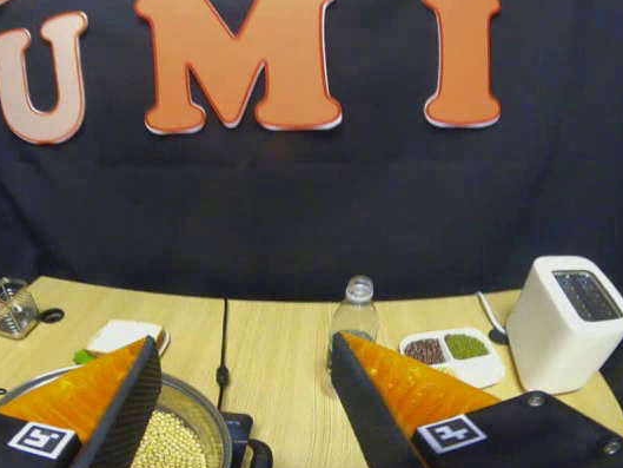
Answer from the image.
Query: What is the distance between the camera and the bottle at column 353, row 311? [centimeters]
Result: 41.4 cm
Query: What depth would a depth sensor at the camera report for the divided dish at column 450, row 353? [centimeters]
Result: 52.9 cm
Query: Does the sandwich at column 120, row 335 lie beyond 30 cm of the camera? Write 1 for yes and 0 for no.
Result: 1
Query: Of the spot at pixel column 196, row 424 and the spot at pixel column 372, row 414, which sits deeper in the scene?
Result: the spot at pixel column 196, row 424
